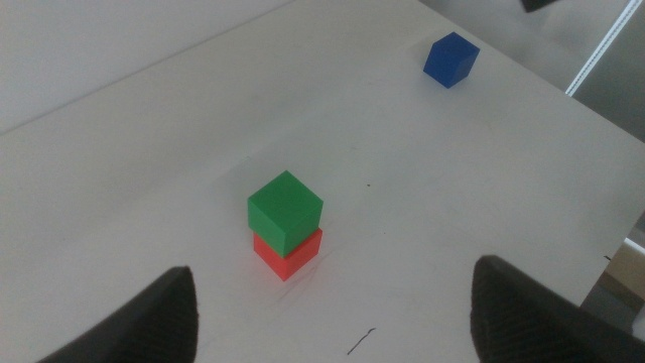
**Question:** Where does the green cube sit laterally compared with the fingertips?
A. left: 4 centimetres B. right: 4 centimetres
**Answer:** A

